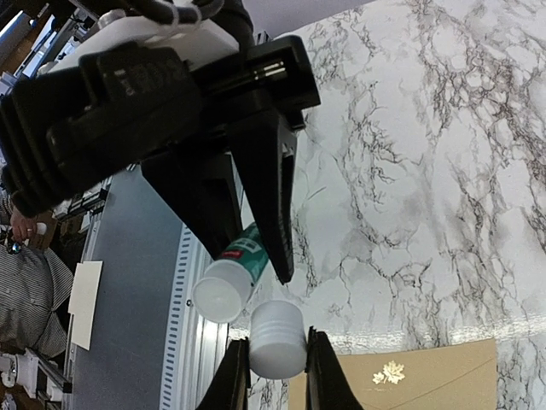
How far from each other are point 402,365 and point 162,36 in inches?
12.16

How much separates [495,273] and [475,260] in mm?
25

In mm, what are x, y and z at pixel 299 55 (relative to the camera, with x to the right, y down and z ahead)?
(13, -58, 106)

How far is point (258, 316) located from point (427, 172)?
0.944ft

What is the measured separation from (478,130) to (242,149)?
1.038 ft

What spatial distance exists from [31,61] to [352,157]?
4109 millimetres

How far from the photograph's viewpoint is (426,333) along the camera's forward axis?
0.783ft

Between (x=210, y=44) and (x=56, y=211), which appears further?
(x=56, y=211)

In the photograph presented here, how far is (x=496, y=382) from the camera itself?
17.8 cm

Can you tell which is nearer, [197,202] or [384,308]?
[197,202]

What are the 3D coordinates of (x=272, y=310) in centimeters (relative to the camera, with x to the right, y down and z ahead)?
(0.2, 3.6, 9.6)

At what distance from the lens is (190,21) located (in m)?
0.07

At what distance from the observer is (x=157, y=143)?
57 millimetres

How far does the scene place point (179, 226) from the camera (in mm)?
508

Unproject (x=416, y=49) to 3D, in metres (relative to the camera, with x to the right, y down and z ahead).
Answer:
(0.235, -0.238, 0.375)

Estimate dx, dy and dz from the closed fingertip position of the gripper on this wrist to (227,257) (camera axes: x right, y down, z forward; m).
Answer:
(-0.015, -0.032, 0.013)

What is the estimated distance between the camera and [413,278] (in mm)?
269

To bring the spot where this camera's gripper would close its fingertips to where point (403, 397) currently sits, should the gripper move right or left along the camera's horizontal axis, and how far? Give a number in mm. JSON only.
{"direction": "right", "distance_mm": 132}

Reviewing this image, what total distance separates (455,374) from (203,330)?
0.32m

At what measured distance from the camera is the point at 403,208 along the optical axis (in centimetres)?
30.4

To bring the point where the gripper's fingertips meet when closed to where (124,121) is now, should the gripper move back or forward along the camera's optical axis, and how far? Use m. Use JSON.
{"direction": "back", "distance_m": 0.048}

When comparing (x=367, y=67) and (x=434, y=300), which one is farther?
(x=367, y=67)

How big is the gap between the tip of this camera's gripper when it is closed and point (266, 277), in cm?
27.7

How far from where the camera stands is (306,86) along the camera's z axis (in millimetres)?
120

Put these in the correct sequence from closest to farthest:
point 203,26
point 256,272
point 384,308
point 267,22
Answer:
1. point 203,26
2. point 256,272
3. point 384,308
4. point 267,22

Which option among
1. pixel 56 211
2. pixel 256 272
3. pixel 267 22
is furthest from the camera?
pixel 56 211

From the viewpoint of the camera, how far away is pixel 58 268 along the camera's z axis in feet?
2.71
